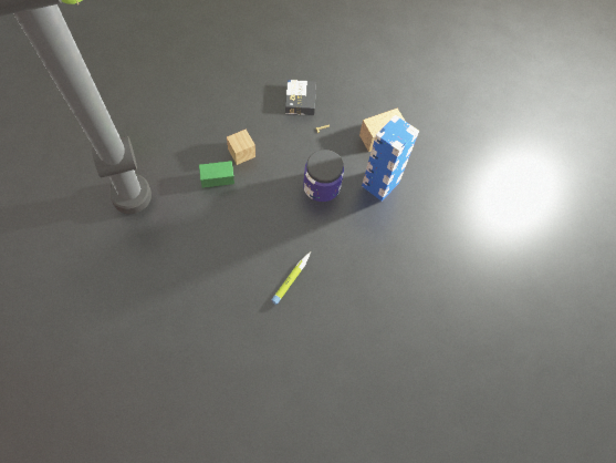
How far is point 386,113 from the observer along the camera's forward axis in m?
1.467

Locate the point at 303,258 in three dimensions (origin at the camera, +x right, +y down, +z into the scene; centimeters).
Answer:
(-1.1, 6.0, 134.8)

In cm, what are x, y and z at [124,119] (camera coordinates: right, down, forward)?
(-46.8, -28.7, 149.9)

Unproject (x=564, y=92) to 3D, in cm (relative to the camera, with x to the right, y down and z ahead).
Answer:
(65.4, -35.6, 160.2)

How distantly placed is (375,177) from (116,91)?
0.713 meters

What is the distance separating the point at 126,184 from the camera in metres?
1.302

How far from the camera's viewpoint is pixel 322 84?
1576 millimetres

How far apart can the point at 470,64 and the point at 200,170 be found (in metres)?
0.774

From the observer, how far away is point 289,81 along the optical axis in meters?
1.538

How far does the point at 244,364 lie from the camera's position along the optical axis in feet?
4.099

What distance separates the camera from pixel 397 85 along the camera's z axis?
1586 mm

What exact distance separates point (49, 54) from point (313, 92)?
0.816 metres

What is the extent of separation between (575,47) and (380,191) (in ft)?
2.371

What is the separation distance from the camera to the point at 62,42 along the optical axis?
2.627 ft

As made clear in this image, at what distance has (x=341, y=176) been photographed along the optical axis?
1.365 m

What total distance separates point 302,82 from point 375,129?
24.0 centimetres

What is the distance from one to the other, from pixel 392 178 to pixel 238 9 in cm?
70.7

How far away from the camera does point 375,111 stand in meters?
1.548
